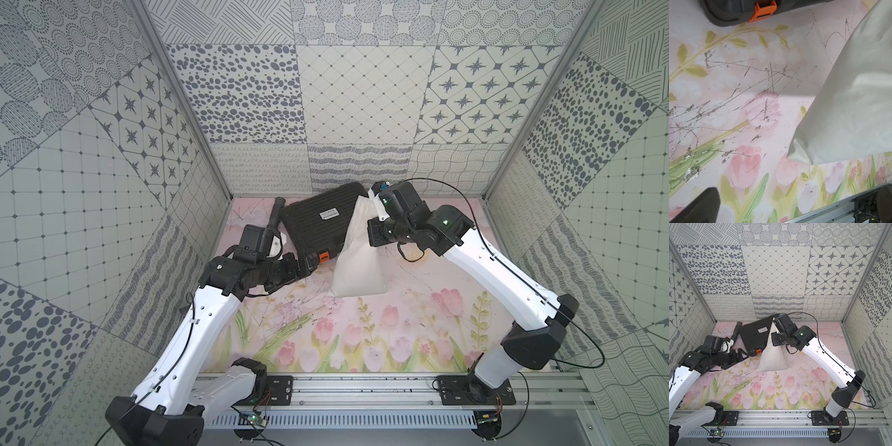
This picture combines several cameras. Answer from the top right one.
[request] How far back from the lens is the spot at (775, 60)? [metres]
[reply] 0.328
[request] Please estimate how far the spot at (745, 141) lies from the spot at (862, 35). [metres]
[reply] 0.245
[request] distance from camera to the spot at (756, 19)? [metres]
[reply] 0.265
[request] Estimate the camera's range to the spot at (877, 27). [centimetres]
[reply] 15.7
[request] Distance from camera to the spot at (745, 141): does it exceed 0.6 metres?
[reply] No
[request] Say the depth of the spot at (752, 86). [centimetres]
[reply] 31.3
